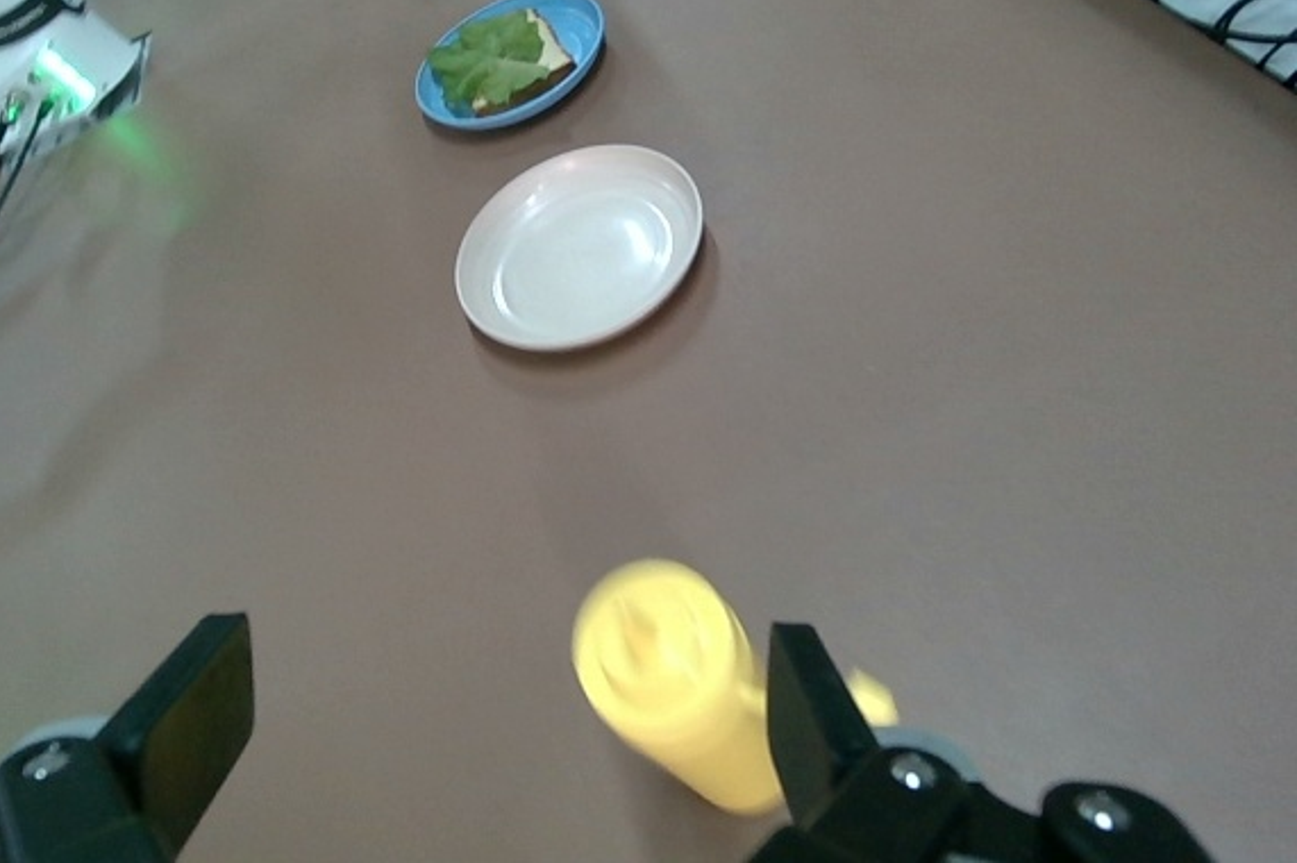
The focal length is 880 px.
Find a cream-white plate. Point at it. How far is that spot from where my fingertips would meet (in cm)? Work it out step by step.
Where the fingertips would meet: at (517, 641), depth ≈ 16.4 cm
Cream-white plate: at (587, 239), depth ≈ 68.9 cm
Ahead = object depth - fingertip depth = 68.9 - 16.4 = 52.5 cm
Right of the fingertips ≈ 2.0 cm
Down from the fingertips ≈ -12.4 cm
Distance = √(ahead² + right² + down²) = √(52.5² + 2.0² + (-12.4)²) = 54.0 cm
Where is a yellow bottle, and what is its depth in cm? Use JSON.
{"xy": [668, 668], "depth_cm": 30.4}
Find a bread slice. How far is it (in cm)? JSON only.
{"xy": [557, 62], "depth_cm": 82.6}
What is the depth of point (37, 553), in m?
0.708
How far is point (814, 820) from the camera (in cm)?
9.3
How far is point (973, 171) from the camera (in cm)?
60.5
